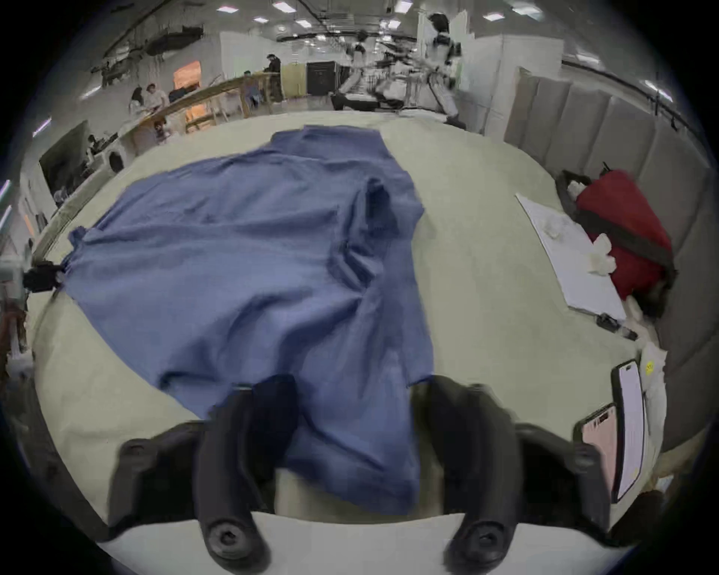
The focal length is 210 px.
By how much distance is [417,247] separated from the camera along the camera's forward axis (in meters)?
0.163

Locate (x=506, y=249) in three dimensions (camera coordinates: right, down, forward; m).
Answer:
(0.146, -0.038, 0.176)

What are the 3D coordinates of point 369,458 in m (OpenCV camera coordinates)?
(0.004, 0.076, 0.075)

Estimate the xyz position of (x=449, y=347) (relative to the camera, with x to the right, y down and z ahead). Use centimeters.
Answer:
(5.5, 3.6, 12.0)

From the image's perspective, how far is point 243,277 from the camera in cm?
13.0

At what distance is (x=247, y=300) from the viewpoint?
0.115 meters

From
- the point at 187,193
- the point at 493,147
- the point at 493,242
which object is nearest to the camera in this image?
the point at 493,242

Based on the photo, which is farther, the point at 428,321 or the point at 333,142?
the point at 333,142

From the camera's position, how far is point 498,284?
15.0cm

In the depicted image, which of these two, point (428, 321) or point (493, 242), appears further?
point (493, 242)

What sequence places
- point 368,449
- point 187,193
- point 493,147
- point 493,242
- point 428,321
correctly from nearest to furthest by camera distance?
point 368,449
point 428,321
point 493,242
point 187,193
point 493,147

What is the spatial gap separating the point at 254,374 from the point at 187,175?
1.244 ft

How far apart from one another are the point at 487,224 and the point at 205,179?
38.1cm

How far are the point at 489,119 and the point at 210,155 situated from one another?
3177mm

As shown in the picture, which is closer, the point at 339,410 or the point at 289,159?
the point at 339,410

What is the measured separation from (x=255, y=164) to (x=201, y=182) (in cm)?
9.0

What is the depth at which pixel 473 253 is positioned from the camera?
0.551 feet

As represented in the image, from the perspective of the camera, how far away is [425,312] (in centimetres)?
13.3

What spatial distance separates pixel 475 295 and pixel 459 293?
1.3 cm

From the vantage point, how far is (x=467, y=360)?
0.115m

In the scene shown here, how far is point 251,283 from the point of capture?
4.94 inches

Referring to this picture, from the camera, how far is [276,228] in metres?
0.156

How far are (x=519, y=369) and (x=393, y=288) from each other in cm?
10.5
